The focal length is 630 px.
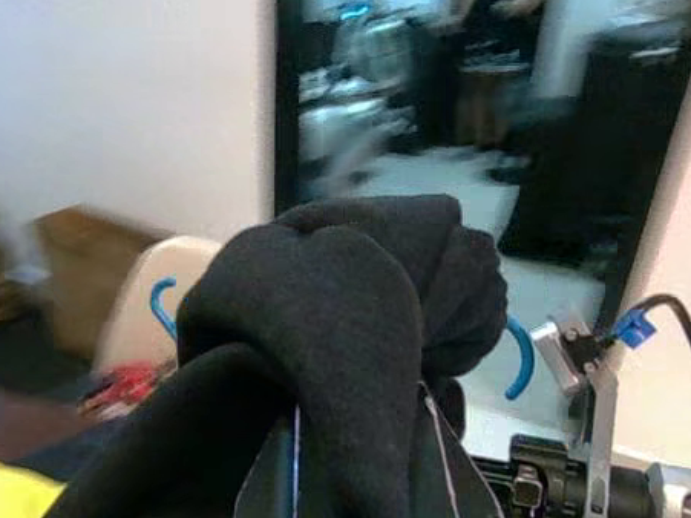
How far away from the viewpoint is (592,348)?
354mm

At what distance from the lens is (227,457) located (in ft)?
0.331

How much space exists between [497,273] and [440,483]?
6.6 cm

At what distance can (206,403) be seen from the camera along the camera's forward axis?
9.5cm

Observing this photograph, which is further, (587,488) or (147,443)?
(587,488)

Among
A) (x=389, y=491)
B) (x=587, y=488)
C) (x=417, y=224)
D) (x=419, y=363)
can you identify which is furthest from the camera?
(x=587, y=488)

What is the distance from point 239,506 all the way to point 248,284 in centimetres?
3.4

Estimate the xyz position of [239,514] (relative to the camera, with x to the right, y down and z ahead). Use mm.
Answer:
(-12, 28, 68)

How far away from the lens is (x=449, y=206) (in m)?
0.124

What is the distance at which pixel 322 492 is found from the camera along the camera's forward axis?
2.64 inches

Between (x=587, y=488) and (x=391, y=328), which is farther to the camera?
(x=587, y=488)

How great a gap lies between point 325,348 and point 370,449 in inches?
0.55

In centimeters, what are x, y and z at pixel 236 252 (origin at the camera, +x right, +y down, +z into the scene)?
(-1.8, -0.1, 10.1)

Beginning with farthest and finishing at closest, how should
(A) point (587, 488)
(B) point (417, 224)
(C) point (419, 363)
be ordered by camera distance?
(A) point (587, 488) > (B) point (417, 224) > (C) point (419, 363)

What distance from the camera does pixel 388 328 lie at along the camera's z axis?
0.083 meters

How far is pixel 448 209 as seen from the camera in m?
0.123

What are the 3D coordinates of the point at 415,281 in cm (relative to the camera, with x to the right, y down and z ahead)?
(1.2, 0.4, 11.0)

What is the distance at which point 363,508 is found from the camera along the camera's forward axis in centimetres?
6.4

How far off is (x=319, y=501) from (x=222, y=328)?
1.50 inches

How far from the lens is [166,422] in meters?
0.097

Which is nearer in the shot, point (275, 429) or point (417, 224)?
point (275, 429)

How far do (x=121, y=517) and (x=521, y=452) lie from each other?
0.806ft
